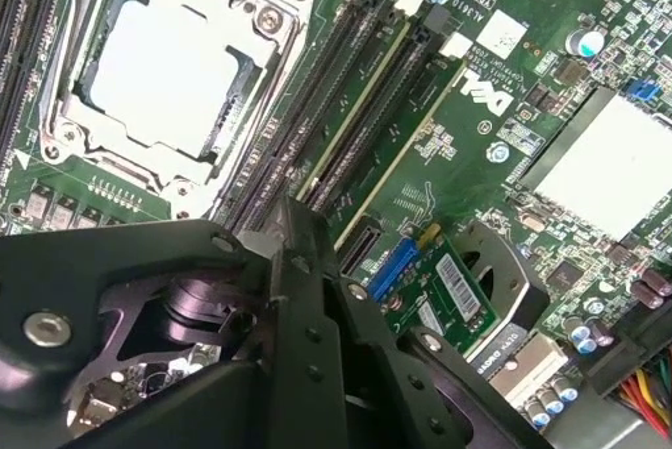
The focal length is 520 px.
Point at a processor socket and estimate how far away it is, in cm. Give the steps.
Pixel: (182, 55)
Edges: (66, 52), (270, 103)
Size in the image = √((270 - 66)² + (103 - 52)²) = 210 px
Actual size ≈ 7.3 cm
Distance = focal length · actual size / size in the image = 520 · 7.3 / 210 = 18.1 cm
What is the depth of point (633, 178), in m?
0.189
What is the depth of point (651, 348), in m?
0.211
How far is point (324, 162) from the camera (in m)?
0.198
